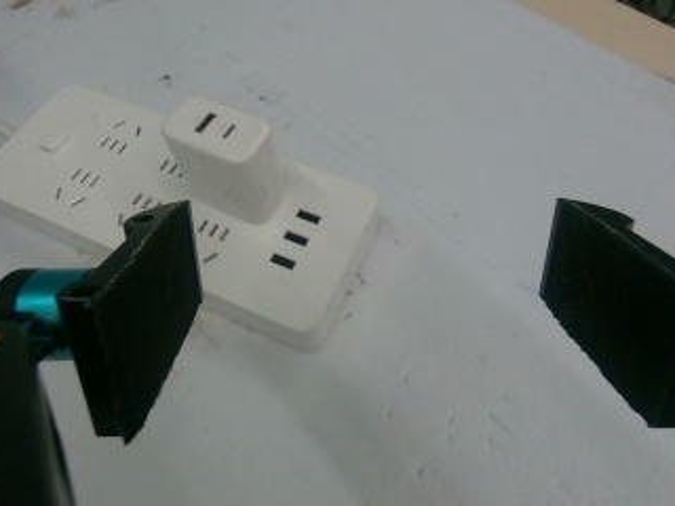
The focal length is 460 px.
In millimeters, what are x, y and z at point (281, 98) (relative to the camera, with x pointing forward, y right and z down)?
(317, -39, -107)

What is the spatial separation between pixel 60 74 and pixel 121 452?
27.6 centimetres

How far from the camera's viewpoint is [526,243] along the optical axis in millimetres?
257

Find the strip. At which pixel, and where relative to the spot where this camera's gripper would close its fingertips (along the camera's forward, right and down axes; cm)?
[207,218], offset (12.3, -7.5, -2.4)

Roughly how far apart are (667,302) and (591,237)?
0.84 inches

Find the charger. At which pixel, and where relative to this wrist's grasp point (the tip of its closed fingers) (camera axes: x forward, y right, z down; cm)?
(224, 159), offset (8.1, -5.6, -4.6)

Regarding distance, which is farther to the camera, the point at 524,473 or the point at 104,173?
the point at 104,173

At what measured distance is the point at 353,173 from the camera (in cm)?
28.3

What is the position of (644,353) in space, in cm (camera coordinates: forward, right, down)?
(8.0, 5.4, 1.7)

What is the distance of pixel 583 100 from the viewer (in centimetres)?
30.9

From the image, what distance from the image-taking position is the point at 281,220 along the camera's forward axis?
0.233m

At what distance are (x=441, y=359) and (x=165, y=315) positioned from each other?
16.5 centimetres

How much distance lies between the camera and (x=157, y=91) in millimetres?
323

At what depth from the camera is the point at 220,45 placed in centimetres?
34.5

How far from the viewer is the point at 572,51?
33.3cm

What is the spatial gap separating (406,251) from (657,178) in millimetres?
163

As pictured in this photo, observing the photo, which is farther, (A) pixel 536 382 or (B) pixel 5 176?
(B) pixel 5 176

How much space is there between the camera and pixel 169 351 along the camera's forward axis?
9.5 centimetres
